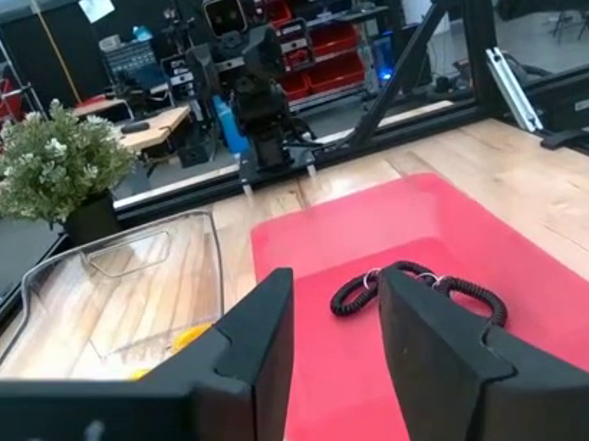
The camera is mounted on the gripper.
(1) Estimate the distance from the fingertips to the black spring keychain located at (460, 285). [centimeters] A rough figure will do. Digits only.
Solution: 30
